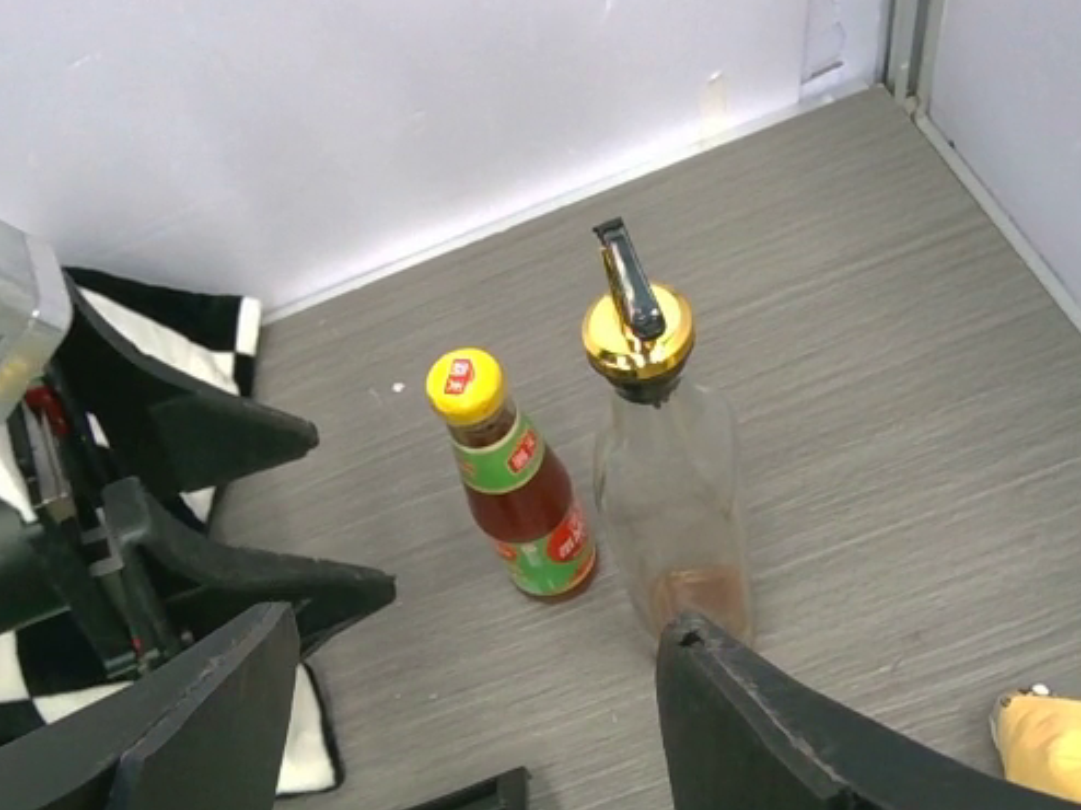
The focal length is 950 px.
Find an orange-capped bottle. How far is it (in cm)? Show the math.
Pixel: (521, 498)
Edge pixels: (466, 491), (554, 458)
Size in the image = √((554 − 466)² + (491 − 458)²) = 94 px
True size ≈ 4.4 cm
Depth = focal length × true size / size in the image = 950 × 4.4 / 94 = 44.5 cm
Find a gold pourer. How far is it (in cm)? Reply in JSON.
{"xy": [637, 327], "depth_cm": 26.9}
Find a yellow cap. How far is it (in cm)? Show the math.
Pixel: (462, 377)
Edge pixels: (434, 402), (500, 369)
Size in the image = √((500 − 434)² + (402 − 369)²) = 74 px
True size ≈ 3.1 cm
Depth = focal length × true size / size in the image = 950 × 3.1 / 74 = 39.8 cm
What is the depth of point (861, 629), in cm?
49.4
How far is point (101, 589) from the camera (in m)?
0.286
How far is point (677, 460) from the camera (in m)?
0.334
